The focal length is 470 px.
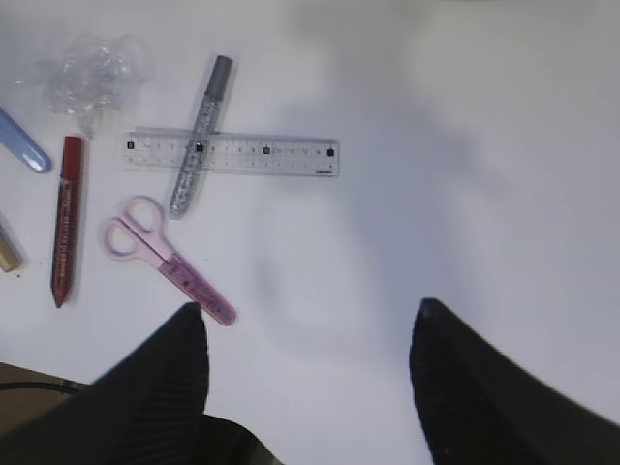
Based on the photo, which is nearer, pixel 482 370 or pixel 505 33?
pixel 482 370

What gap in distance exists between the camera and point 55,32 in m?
0.383

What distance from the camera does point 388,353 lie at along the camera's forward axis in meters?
0.362

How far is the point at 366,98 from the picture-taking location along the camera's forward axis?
1.220ft

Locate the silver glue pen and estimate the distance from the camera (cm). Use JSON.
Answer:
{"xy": [199, 136], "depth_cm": 36.4}

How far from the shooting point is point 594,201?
1.183 feet

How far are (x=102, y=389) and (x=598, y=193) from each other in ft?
1.245

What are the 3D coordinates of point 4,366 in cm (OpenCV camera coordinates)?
(-24.2, 11.9, 37.6)

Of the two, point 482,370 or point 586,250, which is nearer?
point 482,370

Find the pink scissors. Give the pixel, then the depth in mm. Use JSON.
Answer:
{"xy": [170, 260], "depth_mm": 368}

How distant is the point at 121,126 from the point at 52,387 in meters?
0.210

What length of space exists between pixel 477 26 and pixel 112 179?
1.010ft

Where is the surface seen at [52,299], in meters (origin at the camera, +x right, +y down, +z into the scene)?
(-0.202, 0.066, 0.374)

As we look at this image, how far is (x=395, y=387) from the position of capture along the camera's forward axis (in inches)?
14.21

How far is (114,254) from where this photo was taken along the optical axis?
14.65 inches

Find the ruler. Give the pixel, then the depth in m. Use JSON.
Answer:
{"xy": [233, 154], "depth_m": 0.363}

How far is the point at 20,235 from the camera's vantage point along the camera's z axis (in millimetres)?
377

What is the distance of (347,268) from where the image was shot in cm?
36.7

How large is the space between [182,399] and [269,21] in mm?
339
